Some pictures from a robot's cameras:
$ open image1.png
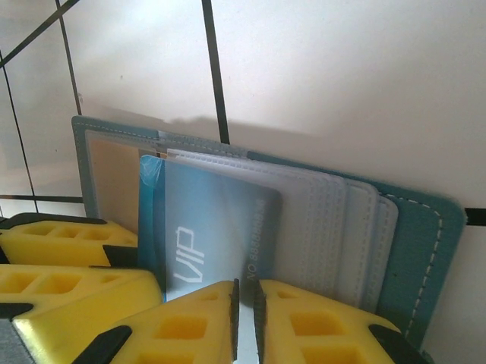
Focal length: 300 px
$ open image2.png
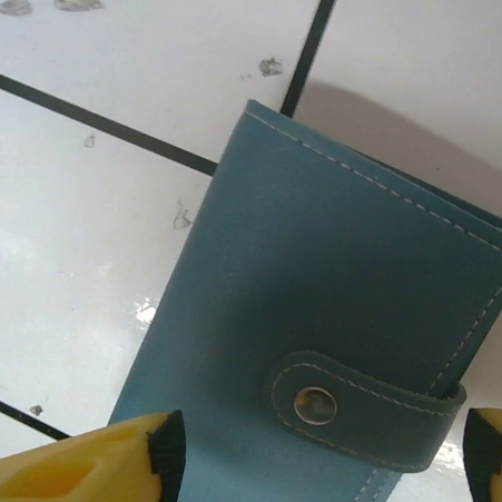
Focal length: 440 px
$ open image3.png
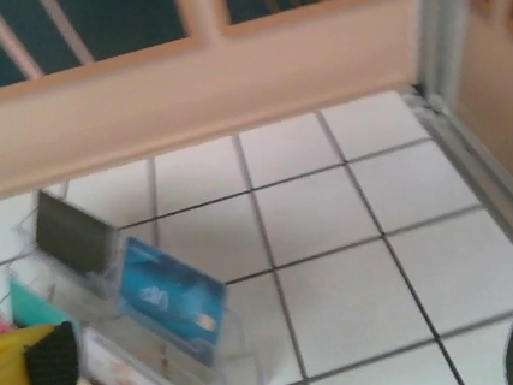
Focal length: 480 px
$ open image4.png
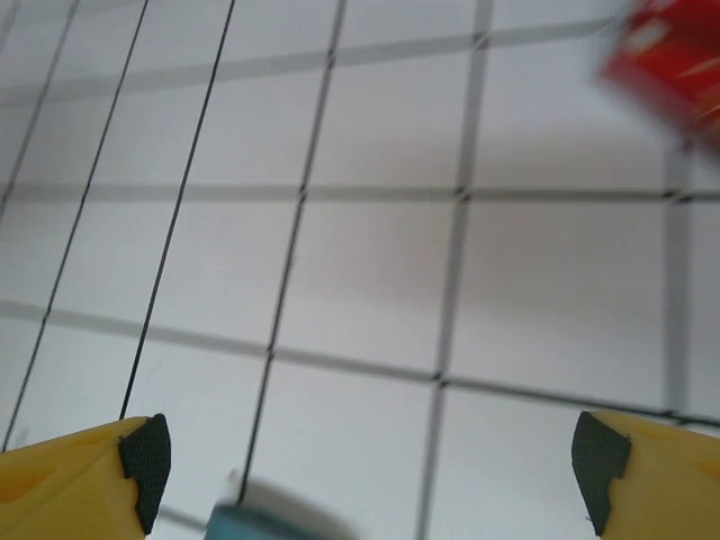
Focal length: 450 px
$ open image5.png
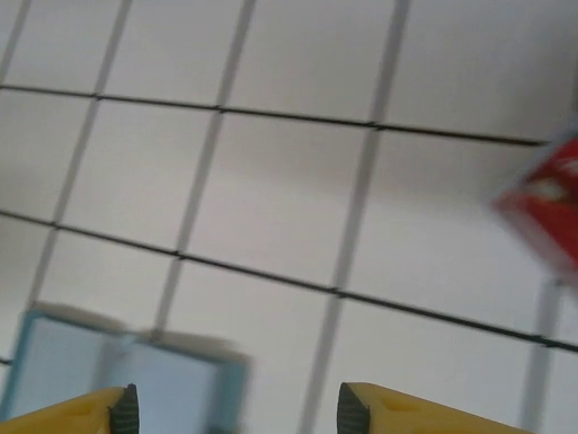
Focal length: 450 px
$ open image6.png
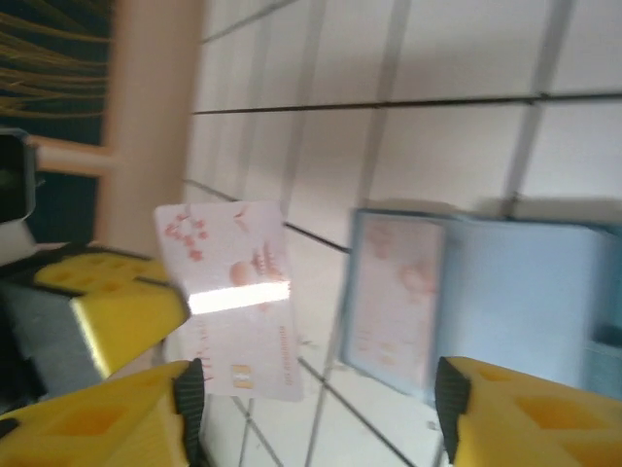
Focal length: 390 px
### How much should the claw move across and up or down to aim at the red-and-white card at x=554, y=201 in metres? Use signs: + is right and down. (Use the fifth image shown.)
[0.146, -0.001]

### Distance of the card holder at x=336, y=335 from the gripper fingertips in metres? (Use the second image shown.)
0.021

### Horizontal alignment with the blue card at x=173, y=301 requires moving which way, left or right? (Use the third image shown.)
left

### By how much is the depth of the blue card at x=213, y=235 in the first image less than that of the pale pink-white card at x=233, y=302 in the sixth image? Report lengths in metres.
0.059

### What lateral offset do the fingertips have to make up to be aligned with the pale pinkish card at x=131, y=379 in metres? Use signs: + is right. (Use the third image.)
-0.092

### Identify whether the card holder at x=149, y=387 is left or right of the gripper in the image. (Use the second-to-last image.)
left

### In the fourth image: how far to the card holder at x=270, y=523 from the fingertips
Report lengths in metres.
0.167

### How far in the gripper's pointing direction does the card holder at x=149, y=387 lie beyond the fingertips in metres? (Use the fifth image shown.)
0.124

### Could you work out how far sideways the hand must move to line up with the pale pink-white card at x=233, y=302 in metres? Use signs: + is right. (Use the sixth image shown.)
-0.033

